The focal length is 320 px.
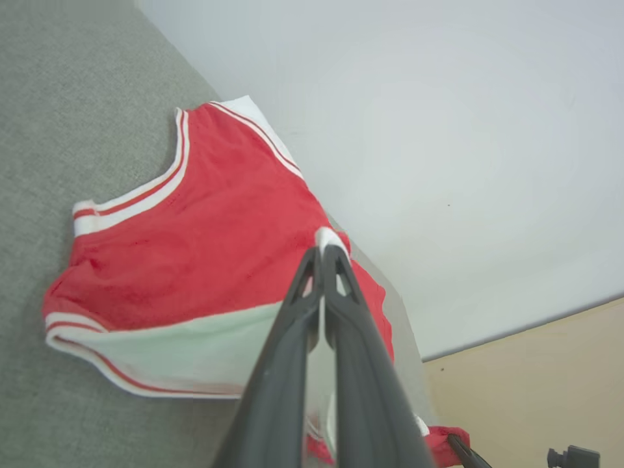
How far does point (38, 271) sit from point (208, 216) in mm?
132

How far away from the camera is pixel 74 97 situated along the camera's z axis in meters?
0.227

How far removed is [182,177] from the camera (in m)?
0.282

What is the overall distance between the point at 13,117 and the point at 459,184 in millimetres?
725

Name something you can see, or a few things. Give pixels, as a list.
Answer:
- white sleeve (175, 353)

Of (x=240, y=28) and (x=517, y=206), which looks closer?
(x=240, y=28)

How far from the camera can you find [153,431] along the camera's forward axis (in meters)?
0.178

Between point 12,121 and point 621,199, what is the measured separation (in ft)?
3.573

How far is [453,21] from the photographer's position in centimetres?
50.2

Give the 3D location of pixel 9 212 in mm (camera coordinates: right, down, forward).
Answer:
(-156, -11, 160)

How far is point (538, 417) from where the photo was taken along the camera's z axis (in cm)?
88.8

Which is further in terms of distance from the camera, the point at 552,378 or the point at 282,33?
the point at 552,378

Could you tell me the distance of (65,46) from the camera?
24.4cm

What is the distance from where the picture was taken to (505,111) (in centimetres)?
59.6

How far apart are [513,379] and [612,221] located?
1.836ft

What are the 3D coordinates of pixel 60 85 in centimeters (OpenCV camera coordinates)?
(-17.7, -10.5, 22.2)

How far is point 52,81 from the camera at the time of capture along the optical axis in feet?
0.712

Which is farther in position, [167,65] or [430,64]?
[430,64]
